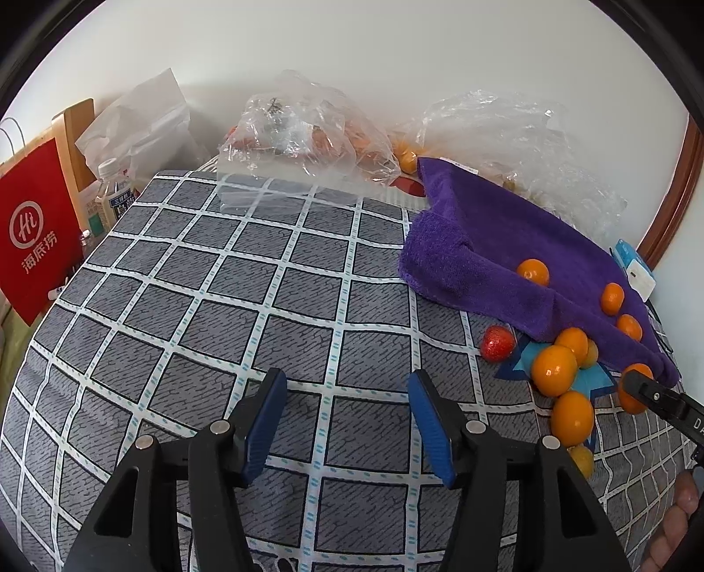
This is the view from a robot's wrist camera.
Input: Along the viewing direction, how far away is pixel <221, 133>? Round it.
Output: 40 centimeters.
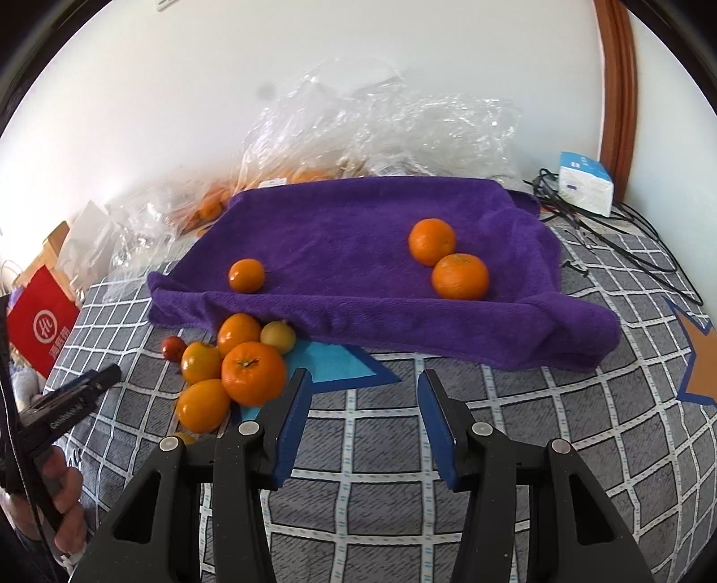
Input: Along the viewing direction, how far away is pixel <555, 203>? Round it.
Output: 29 centimeters.
